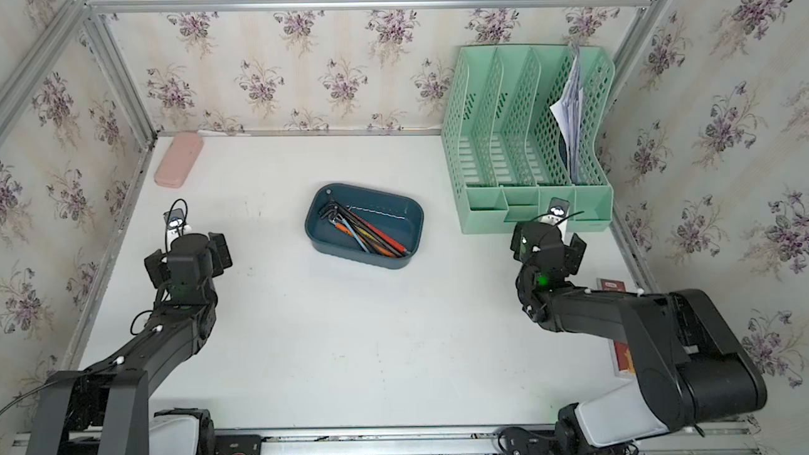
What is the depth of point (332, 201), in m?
1.05
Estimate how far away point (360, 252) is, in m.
0.99
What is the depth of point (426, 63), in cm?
112.9
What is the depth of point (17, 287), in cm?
79.2
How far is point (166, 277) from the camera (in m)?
0.80
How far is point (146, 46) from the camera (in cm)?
106.9
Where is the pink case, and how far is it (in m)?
(184, 150), 1.157 m
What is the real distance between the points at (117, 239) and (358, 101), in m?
0.68
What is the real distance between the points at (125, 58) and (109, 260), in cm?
47.4
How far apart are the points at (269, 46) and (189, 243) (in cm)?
55.8
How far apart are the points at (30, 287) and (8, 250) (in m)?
0.09
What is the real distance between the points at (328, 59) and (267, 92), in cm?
18.5
